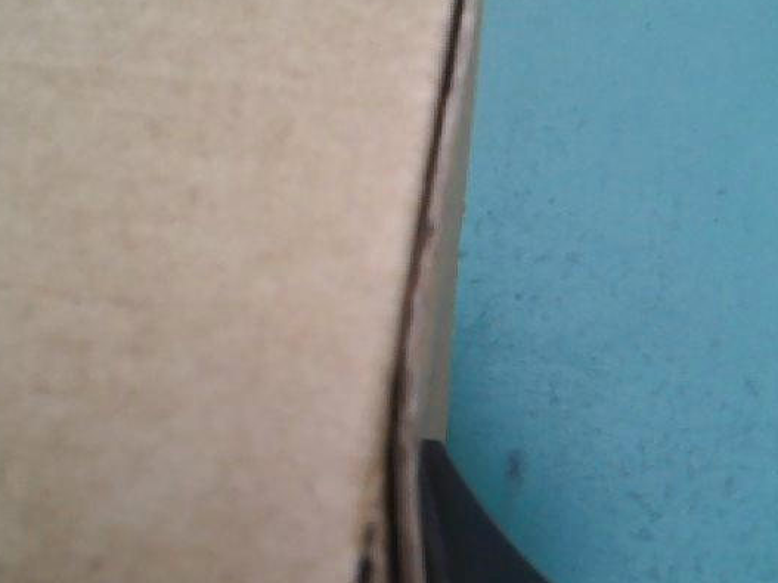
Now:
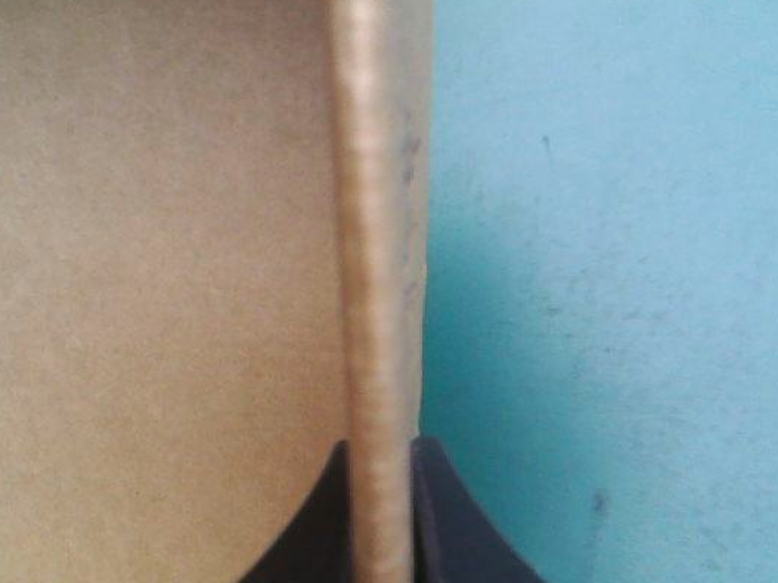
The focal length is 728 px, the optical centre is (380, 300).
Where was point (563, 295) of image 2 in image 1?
[471, 239]
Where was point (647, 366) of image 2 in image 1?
[562, 313]
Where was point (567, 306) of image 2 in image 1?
[476, 250]
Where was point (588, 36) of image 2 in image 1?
out of view
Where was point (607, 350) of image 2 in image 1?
[519, 297]
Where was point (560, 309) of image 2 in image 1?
[468, 253]
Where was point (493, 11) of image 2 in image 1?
out of view
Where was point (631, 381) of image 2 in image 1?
[545, 329]
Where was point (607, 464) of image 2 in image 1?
[521, 422]
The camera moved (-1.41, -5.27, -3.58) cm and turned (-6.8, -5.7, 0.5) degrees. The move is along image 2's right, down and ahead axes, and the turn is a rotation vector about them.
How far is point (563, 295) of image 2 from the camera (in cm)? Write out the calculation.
Same point in image 1: (471, 239)
Lens distortion: small
Without the rotation = (471, 239) rotated by (6.8, 5.7, -0.5) degrees = (547, 148)
Parallax in y = 148 − 295 = -147 px
Pixels from centre = 148 − 300 = -152 px
Depth = (focal length × move down − pixels from centre × move ahead) / parallax = (728 × (-5.27) − (-152) × (-3.58)) / (-147) = (-3836.56 − 544.16) / (-147) = -4380.72 / (-147) = 29.8 cm
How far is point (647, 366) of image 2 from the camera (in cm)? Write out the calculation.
Same point in image 1: (562, 313)
Lens distortion: small
Without the rotation = (562, 313) rotated by (6.8, 5.7, -0.5) degrees = (642, 223)
Parallax in y = 223 − 366 = -143 px
Pixels from centre = 223 − 300 = -77 px
Depth = (focal length × move down − pixels from centre × move ahead) / parallax = (728 × (-5.27) − (-77) × (-3.58)) / (-143) = (-3836.56 − 275.66) / (-143) = -4112.22 / (-143) = 28.8 cm
